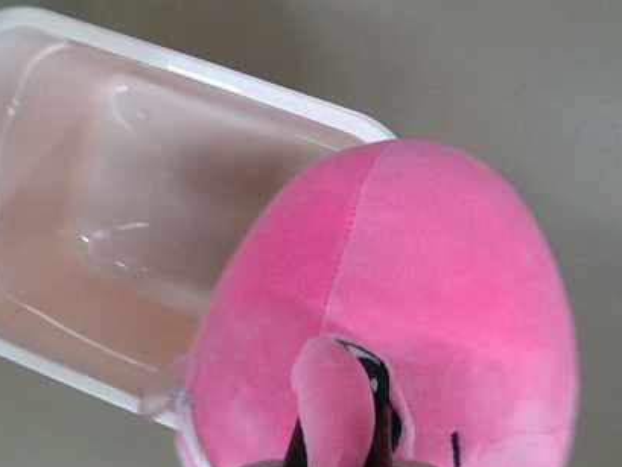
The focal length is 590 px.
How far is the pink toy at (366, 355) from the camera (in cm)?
20.1
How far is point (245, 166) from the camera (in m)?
0.50
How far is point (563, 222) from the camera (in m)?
0.48
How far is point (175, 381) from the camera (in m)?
0.19
